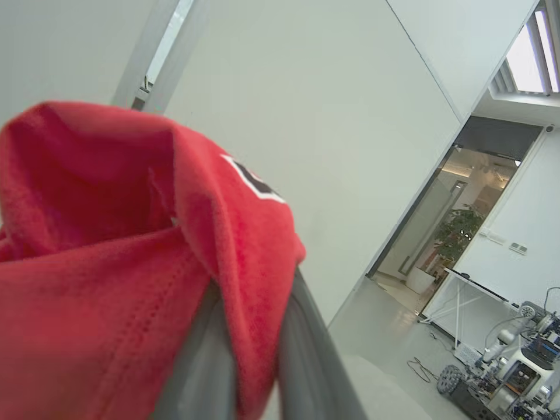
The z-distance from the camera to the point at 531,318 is 1.79 m.
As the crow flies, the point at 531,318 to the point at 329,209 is 1.70 m.
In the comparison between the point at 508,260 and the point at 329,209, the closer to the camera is the point at 329,209.
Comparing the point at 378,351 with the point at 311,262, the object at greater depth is the point at 378,351.
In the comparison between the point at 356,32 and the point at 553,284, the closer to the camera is the point at 356,32.
